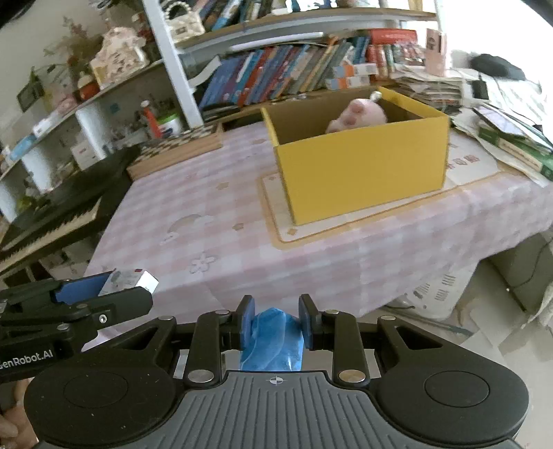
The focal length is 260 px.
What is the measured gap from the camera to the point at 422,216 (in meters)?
0.307

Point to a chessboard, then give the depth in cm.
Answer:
(180, 145), 62.7 cm

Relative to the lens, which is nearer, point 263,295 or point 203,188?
point 263,295

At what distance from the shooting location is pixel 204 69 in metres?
0.652

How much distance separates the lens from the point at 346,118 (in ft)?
1.234

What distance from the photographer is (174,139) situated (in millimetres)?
699

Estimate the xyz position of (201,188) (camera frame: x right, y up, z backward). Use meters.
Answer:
(-0.155, 0.103, -0.502)

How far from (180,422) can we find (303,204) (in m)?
0.300

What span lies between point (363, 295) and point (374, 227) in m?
0.124

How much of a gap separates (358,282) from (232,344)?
0.302 meters

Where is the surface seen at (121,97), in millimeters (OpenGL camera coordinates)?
(-669, 606, -834)

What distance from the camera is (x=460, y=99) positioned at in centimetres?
55.2

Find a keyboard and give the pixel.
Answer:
[52,221]

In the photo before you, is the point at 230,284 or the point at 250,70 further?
the point at 250,70

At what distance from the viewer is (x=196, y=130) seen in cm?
69.5

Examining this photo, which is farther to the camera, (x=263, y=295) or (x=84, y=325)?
(x=263, y=295)

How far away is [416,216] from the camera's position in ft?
1.015

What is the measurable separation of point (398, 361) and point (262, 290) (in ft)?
0.944

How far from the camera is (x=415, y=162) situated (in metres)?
0.298
